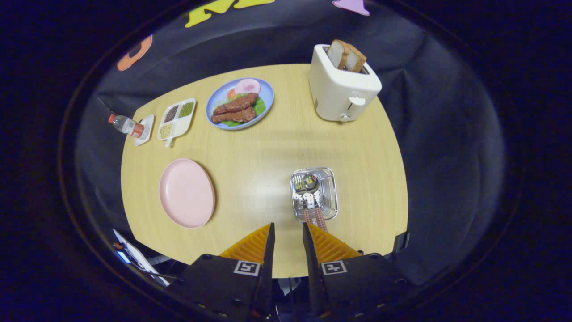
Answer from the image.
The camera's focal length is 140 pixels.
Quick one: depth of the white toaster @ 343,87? 0.221 m.
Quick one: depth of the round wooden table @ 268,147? 0.358 m.
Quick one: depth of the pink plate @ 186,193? 0.318 m.
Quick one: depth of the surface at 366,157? 0.354 m.
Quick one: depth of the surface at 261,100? 0.370 m.
